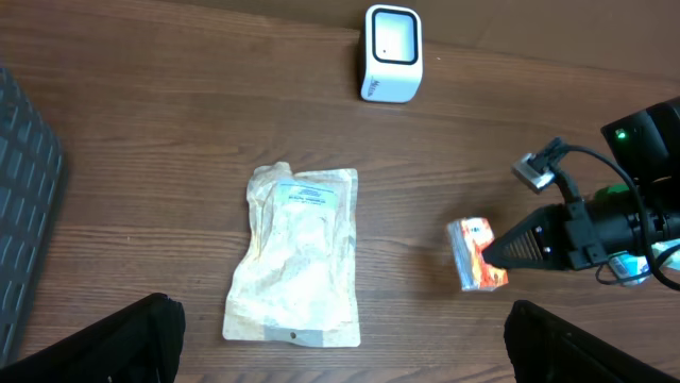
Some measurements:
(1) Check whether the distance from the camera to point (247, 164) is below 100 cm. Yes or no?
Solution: yes
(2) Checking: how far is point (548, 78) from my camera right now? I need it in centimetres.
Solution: 66.4 cm
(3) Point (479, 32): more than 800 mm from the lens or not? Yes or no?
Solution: no
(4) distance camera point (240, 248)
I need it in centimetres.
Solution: 43.1 cm
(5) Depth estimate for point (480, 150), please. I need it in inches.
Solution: 22.3 in
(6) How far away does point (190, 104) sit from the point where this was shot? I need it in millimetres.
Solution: 491 mm
